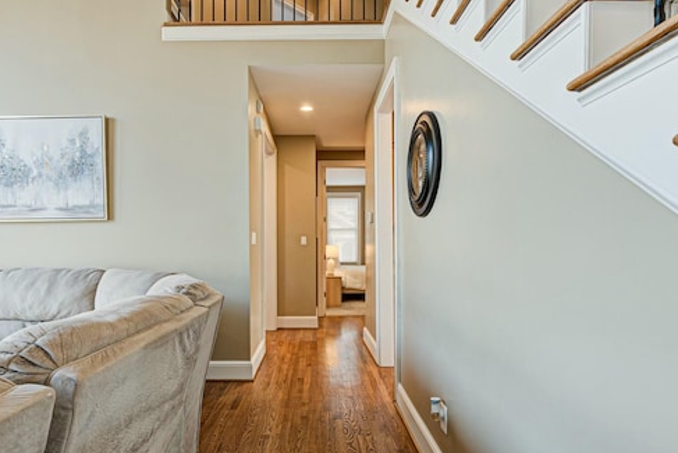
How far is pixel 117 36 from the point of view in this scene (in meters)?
3.28

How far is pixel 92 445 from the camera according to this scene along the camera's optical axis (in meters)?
0.98

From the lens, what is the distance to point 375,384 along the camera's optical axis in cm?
314

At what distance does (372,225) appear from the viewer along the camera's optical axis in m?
4.12

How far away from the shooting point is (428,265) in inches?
80.4

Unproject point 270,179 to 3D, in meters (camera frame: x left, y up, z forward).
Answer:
(0.84, 0.57, 5.08)

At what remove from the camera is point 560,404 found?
0.94 metres

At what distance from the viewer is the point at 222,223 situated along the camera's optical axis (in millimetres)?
3231

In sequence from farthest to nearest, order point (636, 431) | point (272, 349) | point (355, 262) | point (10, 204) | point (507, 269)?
point (355, 262) > point (272, 349) > point (10, 204) > point (507, 269) > point (636, 431)

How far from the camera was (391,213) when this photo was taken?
11.9ft

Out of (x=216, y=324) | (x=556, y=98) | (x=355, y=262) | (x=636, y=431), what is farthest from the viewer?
(x=355, y=262)

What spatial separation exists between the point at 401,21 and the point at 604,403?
2.45 m

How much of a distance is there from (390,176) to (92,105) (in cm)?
250

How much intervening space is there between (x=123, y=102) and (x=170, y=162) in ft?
1.99

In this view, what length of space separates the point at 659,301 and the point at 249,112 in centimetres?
313

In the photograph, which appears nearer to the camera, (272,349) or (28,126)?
(28,126)

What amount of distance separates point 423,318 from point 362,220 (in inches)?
298

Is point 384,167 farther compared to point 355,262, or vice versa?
point 355,262

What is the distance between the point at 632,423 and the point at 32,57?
4224mm

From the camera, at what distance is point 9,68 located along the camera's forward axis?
323 cm

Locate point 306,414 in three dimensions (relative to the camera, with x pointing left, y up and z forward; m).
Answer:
(0.20, -1.19, 2.55)

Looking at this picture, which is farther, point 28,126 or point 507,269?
point 28,126

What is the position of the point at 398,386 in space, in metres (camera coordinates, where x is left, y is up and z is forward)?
(-0.38, -1.04, 2.64)
